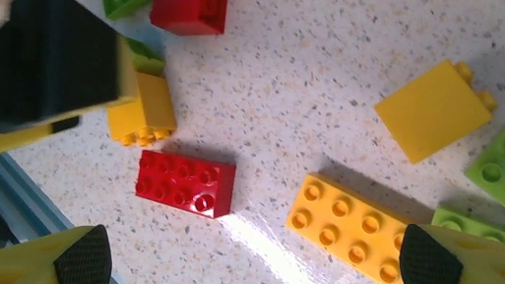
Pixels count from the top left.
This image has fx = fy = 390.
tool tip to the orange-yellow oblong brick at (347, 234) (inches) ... 4
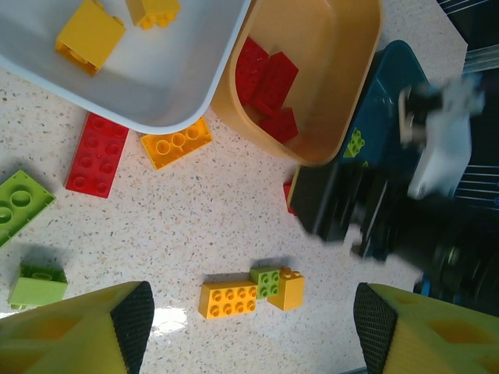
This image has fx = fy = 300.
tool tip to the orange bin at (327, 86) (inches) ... 14
